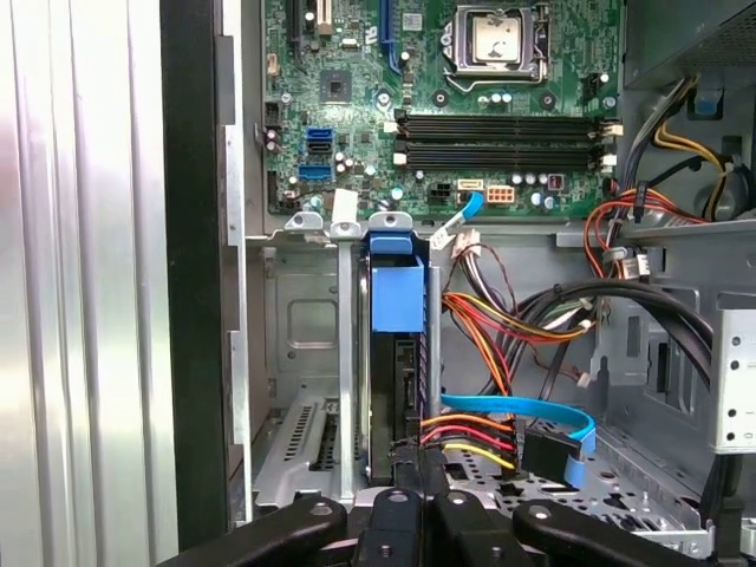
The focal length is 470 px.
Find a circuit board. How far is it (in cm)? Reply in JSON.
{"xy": [352, 65], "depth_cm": 32.2}
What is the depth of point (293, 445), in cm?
26.2
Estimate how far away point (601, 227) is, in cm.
33.4
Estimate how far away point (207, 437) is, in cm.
17.5
